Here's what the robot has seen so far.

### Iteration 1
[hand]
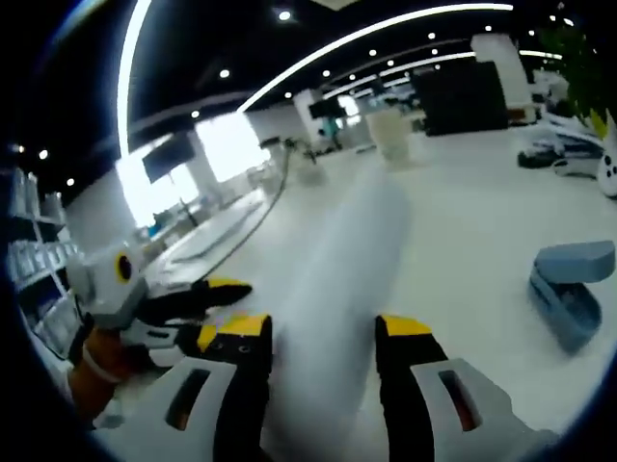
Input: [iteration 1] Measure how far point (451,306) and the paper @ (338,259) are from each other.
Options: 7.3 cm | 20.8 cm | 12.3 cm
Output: 12.3 cm

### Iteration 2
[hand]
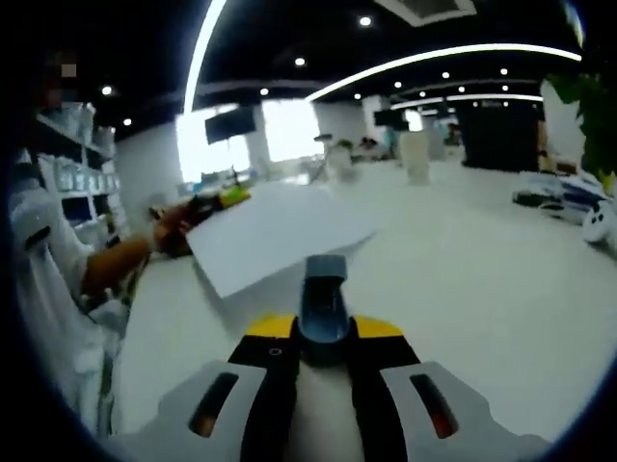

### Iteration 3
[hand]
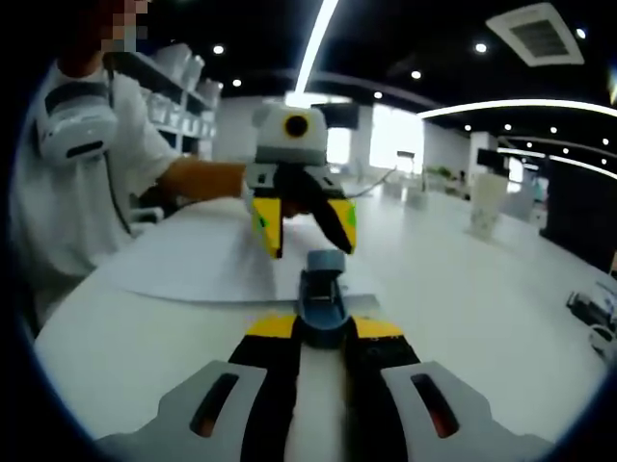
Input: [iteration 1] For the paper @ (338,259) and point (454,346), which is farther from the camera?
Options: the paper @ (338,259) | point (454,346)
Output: the paper @ (338,259)
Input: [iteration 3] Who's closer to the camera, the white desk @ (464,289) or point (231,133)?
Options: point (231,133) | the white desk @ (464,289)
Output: the white desk @ (464,289)
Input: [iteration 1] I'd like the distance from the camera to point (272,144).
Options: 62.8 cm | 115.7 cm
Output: 62.8 cm
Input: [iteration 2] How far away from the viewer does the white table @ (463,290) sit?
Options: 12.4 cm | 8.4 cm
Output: 12.4 cm
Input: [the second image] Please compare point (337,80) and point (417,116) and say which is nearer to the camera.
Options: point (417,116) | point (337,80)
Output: point (337,80)
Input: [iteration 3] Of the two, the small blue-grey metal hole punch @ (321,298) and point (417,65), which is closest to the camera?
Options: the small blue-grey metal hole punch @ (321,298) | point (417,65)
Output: the small blue-grey metal hole punch @ (321,298)
